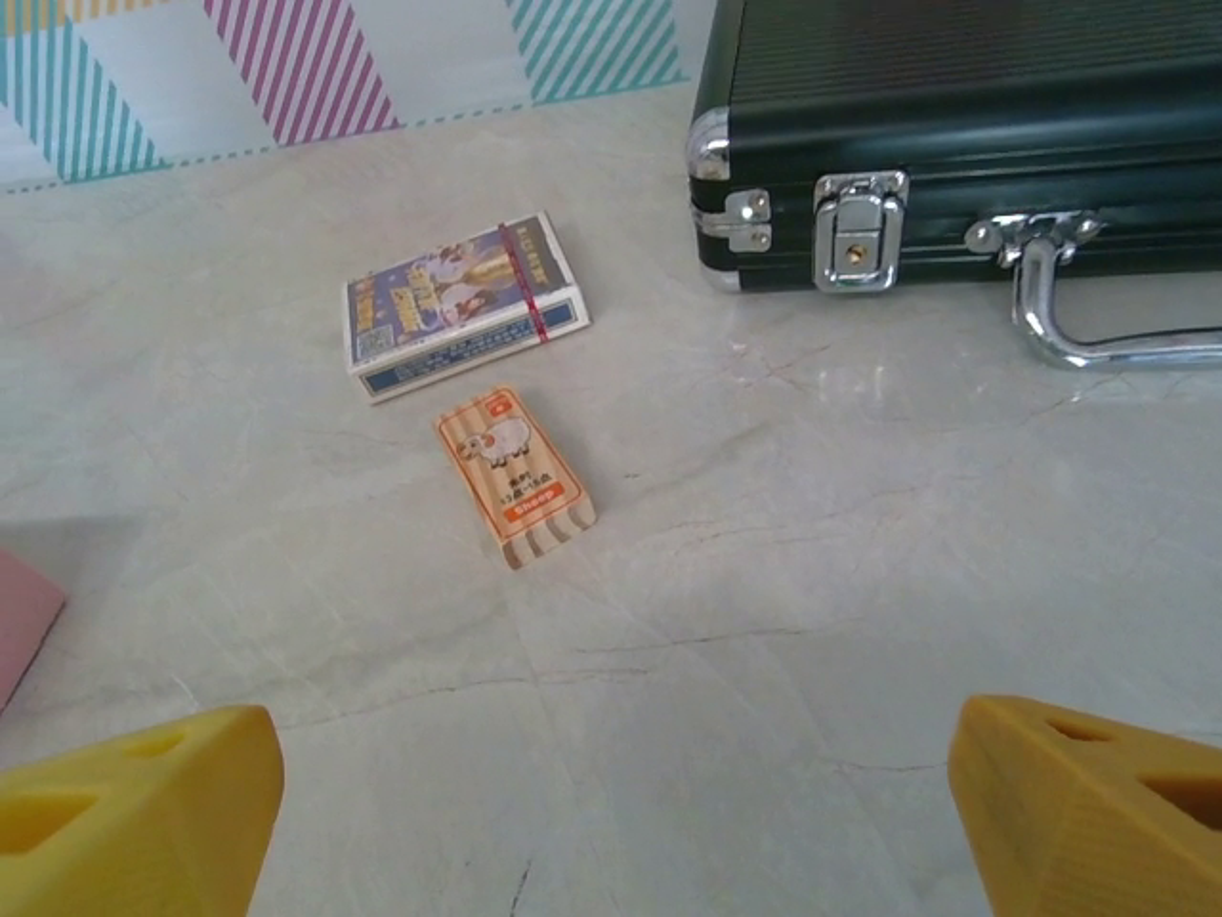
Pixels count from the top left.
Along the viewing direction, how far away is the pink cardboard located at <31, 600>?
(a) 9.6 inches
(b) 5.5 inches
a
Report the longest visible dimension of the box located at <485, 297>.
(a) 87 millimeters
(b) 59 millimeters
a
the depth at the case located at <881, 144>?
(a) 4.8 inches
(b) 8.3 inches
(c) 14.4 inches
b
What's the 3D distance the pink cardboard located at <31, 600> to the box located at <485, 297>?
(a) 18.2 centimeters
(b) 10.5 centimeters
a
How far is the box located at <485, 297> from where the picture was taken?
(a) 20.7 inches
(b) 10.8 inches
b
